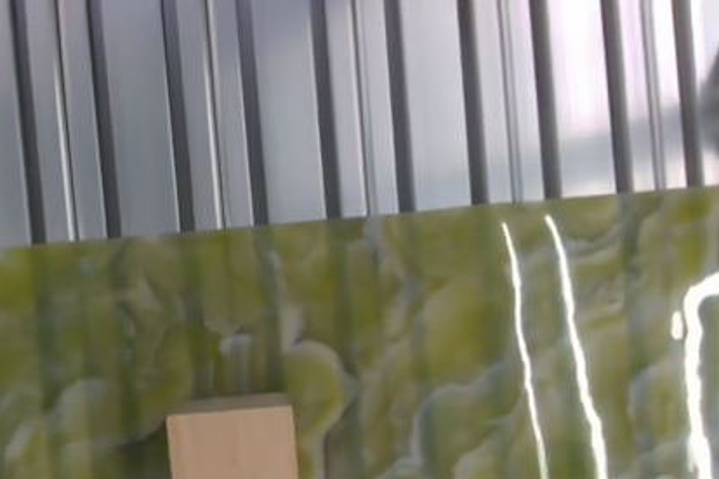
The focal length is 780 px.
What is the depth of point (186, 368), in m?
0.42
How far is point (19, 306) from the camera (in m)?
0.42
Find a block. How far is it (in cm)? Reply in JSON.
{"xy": [233, 434], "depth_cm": 36.6}
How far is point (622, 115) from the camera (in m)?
0.43
